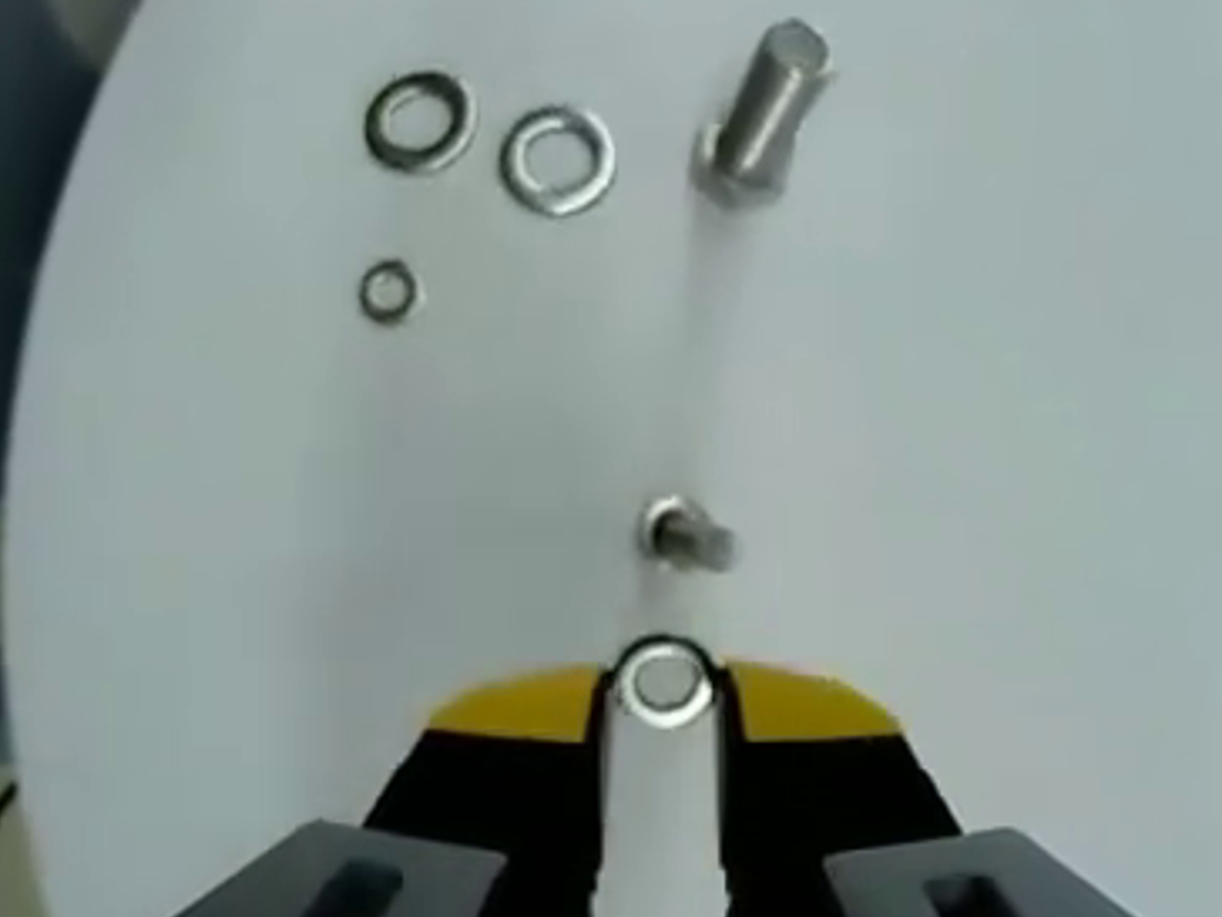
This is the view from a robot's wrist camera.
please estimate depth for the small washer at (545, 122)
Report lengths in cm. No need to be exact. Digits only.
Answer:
21
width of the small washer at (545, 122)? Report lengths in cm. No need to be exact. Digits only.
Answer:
3
